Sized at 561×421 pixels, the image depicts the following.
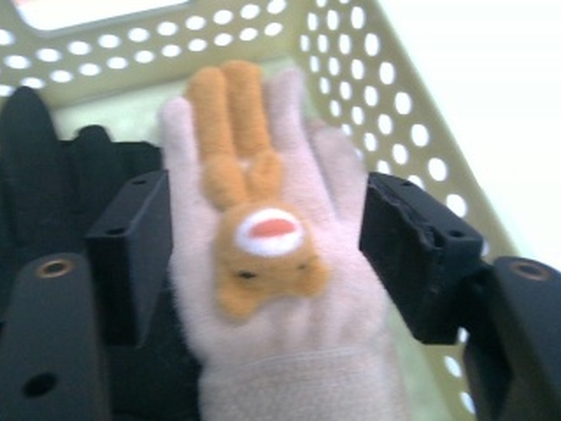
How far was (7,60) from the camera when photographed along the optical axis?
16.7 cm

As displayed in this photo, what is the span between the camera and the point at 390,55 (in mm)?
157

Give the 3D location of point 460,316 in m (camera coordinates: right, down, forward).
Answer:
(0.037, 0.022, 0.081)

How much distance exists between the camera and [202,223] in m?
0.161

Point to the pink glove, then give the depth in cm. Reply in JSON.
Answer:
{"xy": [267, 264], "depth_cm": 14.6}

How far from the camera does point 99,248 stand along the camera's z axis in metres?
0.073

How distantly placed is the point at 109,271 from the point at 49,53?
0.153 metres

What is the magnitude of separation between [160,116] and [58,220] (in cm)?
7.1

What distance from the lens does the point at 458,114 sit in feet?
0.804

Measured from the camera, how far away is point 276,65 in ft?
0.749

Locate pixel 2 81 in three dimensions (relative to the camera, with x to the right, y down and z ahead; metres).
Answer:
(-0.137, -0.064, 0.174)

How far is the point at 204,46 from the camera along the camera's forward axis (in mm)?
205

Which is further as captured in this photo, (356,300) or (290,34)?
(290,34)

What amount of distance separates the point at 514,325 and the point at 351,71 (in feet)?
0.475

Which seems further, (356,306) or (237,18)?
(237,18)

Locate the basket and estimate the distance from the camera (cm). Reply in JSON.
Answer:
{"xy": [400, 97], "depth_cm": 15.8}

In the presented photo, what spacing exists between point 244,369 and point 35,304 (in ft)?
0.302

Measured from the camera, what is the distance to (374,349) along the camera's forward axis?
149mm

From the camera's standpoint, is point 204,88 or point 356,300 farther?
point 204,88
